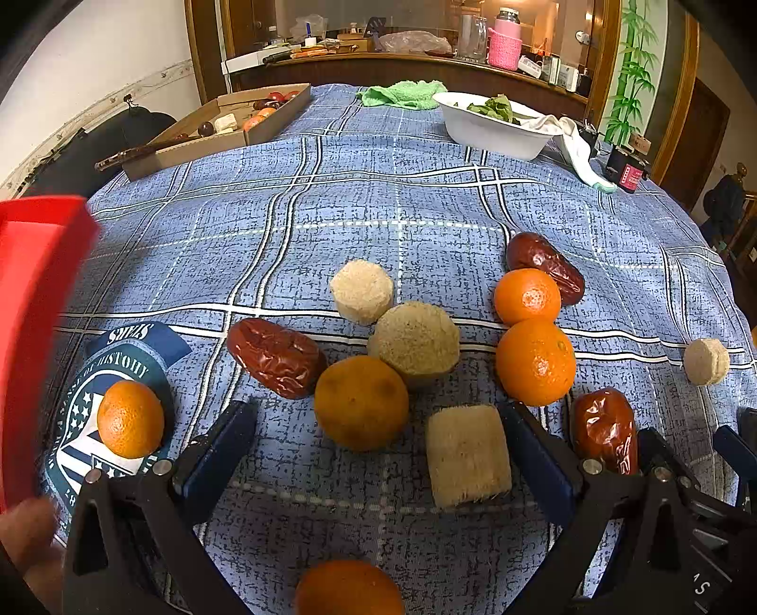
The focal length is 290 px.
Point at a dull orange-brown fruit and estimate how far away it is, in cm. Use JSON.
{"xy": [361, 404], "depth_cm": 8.7}
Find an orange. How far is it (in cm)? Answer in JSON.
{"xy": [534, 353], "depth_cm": 9.6}
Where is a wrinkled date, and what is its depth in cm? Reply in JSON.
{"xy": [279, 357], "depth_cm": 10.0}
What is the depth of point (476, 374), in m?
0.12
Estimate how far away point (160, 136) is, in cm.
28.3
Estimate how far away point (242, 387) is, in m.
0.12
